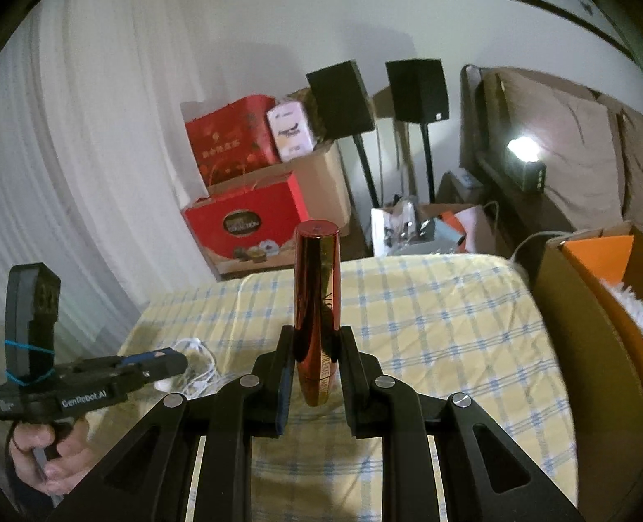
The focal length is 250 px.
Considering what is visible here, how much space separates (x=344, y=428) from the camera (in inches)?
6.82

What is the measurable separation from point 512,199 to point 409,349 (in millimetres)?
477

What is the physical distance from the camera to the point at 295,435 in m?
0.177

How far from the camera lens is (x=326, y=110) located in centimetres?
62.4

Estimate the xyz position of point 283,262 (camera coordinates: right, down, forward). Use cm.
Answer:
(-10.5, 0.3, 70.6)

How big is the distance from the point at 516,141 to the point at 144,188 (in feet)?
2.876

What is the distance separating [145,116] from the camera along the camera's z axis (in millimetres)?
445

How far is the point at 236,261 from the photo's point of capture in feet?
2.365

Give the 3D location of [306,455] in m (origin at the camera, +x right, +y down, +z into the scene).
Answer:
(-0.011, 0.155, 0.159)

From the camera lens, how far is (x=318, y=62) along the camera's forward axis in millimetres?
758

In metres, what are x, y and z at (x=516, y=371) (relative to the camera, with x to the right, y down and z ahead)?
(0.173, 0.095, 0.159)

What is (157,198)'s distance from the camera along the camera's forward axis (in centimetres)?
49.0

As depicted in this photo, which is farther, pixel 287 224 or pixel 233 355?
pixel 287 224

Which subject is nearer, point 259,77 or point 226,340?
point 226,340

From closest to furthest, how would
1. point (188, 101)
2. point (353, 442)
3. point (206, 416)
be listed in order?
point (206, 416)
point (353, 442)
point (188, 101)

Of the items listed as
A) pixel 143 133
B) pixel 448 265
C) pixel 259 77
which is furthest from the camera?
pixel 259 77

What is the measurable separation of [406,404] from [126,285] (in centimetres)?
53.3

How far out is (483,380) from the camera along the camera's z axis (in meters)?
0.167

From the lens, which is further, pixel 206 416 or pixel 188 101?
pixel 188 101

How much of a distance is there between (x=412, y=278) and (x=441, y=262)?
0.157 ft

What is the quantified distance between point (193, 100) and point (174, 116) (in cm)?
20.3

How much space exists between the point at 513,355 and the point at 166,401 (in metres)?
0.257

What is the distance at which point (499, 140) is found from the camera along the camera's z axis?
62.6 centimetres
